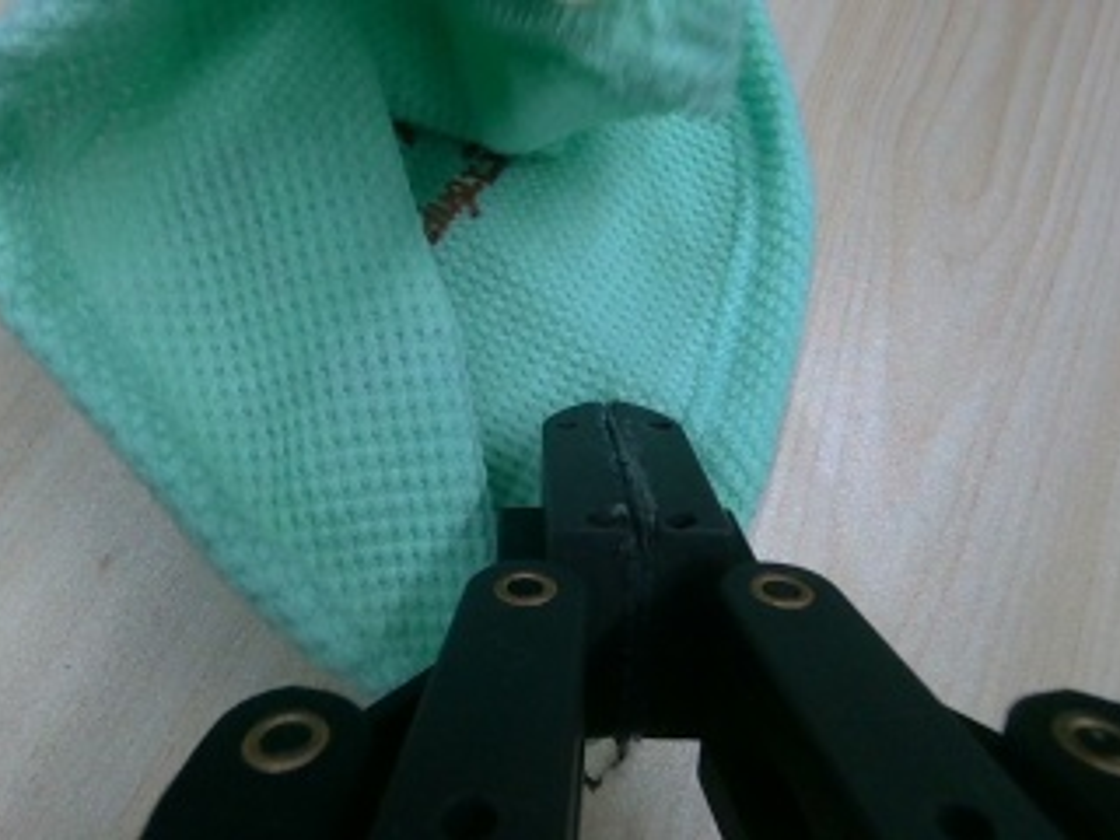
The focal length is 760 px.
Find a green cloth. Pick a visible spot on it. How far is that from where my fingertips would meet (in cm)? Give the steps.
Where the fingertips would meet: at (608, 463), depth: about 11.2 cm
Green cloth: at (320, 292), depth: about 9.3 cm
Forward = object depth - fingertip depth = 9.3 - 11.2 = -1.9 cm
Right of the fingertips: about -3.7 cm
Down from the fingertips: about -2.2 cm
Total distance = sqrt(forward^2 + right^2 + down^2) = sqrt((-1.9)^2 + (-3.7)^2 + (-2.2)^2) = 4.7 cm
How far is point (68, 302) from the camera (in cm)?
8.8
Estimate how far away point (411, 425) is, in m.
0.090
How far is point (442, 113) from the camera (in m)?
0.100
